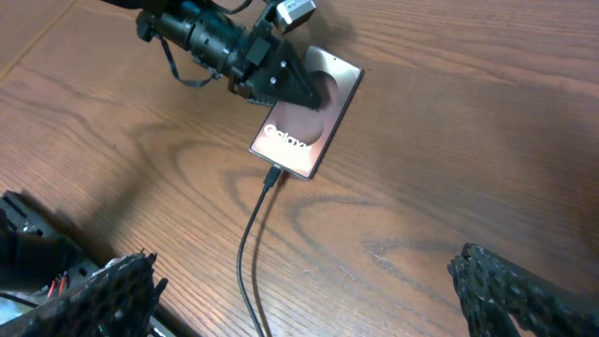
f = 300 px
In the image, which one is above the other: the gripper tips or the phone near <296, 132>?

The phone near <296, 132>.

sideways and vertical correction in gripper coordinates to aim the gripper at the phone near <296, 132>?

0.1 inches to the left, 1.6 inches down.

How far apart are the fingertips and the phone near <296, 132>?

10.7 inches.

